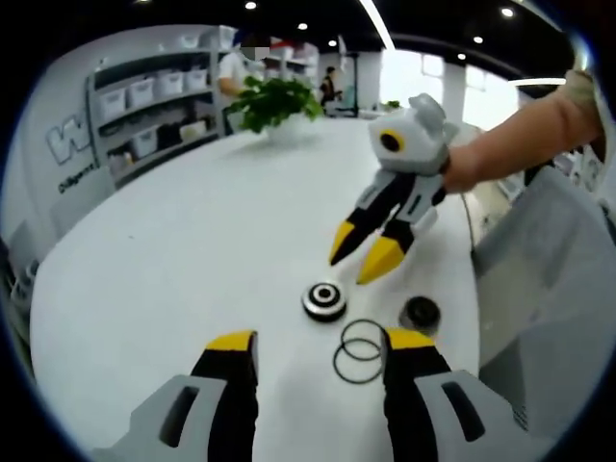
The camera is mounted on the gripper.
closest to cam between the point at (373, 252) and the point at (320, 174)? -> That would be the point at (373, 252).
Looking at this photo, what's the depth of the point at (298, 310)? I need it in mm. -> Maybe 197 mm.
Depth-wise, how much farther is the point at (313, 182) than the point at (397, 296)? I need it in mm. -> That's about 236 mm.
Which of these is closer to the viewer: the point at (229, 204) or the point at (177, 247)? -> It looks like the point at (177, 247) is nearer.
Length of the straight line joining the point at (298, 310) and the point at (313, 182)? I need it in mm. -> Around 310 mm.
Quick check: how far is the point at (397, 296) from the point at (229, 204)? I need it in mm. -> It's about 336 mm.
